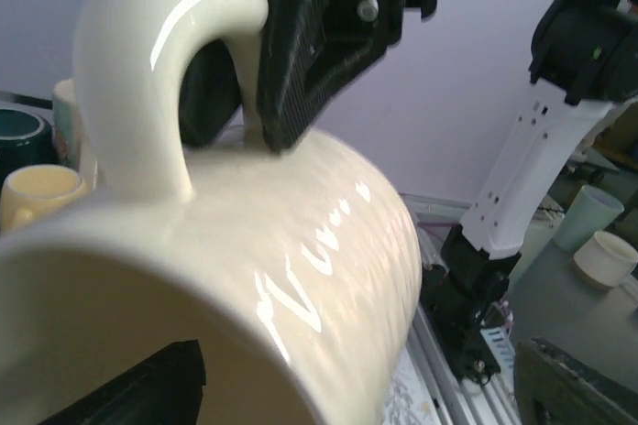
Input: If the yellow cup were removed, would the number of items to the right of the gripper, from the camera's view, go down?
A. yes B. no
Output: B
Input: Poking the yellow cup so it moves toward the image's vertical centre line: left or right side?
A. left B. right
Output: A
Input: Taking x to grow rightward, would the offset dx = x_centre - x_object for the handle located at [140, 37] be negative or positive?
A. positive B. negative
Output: A
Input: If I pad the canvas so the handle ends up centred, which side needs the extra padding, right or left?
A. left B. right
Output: A
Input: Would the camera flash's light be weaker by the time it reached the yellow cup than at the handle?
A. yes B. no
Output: A
